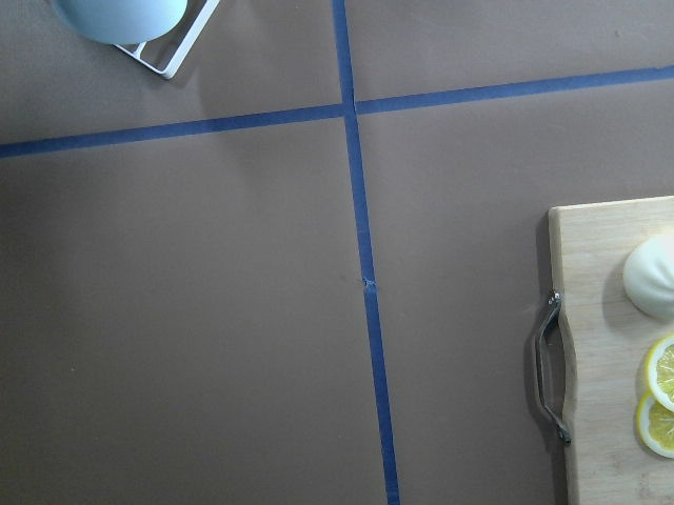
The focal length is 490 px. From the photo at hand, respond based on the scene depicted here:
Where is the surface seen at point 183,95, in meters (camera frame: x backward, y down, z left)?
(-0.365, -0.120, 0.115)

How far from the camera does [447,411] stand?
37.5 cm

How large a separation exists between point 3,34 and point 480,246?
39.1 cm

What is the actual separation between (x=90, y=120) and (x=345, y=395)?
0.28 metres

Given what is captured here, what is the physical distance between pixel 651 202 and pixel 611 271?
57mm

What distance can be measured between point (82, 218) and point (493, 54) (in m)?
0.33

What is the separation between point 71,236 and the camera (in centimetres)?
37.0

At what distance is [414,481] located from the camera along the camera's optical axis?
377 mm

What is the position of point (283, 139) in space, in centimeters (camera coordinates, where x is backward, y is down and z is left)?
(-36.6, -8.7, 4.0)

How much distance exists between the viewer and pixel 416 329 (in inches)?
14.66

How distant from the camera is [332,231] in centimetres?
36.9

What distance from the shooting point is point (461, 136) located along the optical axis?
0.37 m

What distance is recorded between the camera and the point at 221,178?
368mm

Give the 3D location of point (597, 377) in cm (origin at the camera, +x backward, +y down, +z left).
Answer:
(-35.7, 8.9, -19.0)

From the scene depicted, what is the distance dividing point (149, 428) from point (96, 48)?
290mm

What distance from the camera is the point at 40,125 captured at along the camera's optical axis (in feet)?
1.20

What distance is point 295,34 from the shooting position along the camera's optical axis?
363 mm

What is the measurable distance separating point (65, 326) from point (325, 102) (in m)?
0.26
